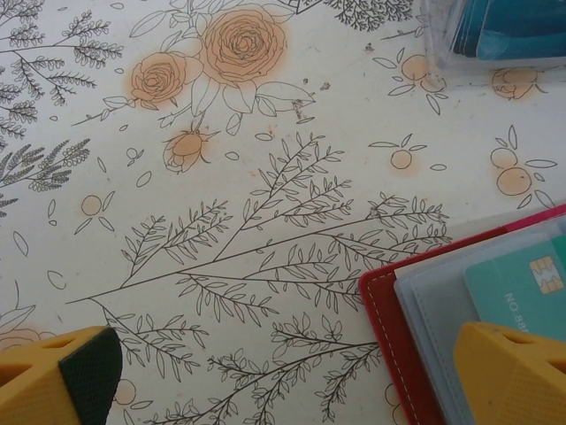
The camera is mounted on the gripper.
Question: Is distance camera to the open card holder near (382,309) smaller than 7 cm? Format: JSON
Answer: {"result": false}

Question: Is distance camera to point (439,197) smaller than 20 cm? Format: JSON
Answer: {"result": true}

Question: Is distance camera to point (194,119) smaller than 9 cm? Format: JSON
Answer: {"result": false}

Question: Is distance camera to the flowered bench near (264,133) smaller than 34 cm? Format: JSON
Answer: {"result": true}

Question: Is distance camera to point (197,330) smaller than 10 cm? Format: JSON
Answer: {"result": false}

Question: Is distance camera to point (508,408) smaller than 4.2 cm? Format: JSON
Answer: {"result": false}

